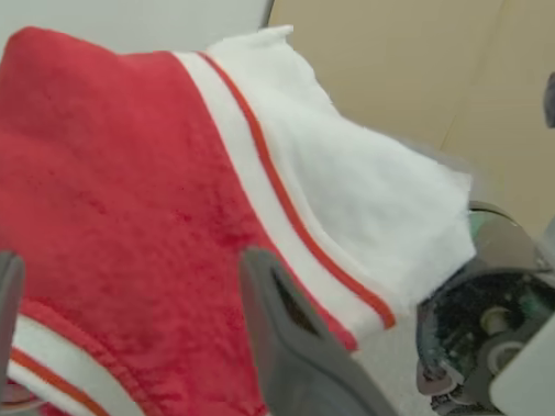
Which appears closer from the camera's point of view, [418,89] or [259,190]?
[259,190]

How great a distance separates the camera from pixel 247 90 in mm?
190

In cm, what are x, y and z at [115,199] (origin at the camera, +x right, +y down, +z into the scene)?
(-5.0, -0.3, 16.4)

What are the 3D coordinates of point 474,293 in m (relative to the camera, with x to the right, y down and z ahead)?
(0.063, 0.029, 0.199)

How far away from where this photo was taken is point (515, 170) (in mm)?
1310

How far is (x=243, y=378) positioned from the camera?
0.167m

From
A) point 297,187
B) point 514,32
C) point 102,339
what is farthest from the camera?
point 514,32

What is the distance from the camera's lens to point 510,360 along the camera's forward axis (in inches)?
7.30

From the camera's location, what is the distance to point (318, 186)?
0.599 feet

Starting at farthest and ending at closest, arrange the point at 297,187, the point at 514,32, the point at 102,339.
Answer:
the point at 514,32
the point at 297,187
the point at 102,339

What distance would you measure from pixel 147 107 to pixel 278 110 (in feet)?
0.144

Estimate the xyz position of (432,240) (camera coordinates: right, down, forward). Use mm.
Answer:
(46, 10, 185)

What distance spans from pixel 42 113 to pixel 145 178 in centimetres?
4.1

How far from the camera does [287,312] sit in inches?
3.69

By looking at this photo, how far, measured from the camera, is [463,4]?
138.3cm

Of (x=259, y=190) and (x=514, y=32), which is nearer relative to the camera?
(x=259, y=190)

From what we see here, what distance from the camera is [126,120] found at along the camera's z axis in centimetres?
17.0

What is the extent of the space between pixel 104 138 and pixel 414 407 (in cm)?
37.9

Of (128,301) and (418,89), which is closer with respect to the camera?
(128,301)

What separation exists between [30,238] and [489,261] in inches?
5.97

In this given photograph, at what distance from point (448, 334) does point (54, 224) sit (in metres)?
0.138

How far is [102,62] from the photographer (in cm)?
17.0

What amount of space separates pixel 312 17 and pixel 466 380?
54.46 inches
